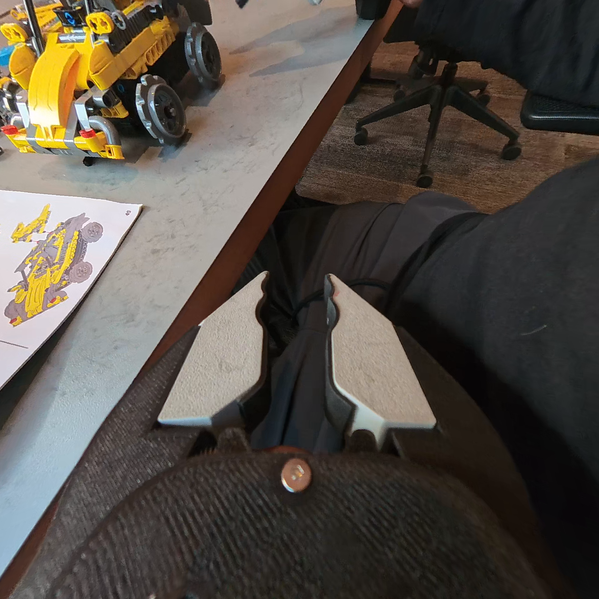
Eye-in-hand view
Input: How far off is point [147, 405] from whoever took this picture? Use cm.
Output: 6.7 centimetres
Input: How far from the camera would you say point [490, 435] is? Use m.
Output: 0.060 metres
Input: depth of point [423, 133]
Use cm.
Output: 118.7 centimetres
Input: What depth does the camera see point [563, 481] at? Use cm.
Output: 7.9 centimetres
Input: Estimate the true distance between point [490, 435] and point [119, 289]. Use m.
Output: 0.170 metres
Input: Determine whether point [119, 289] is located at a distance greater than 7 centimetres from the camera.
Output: yes
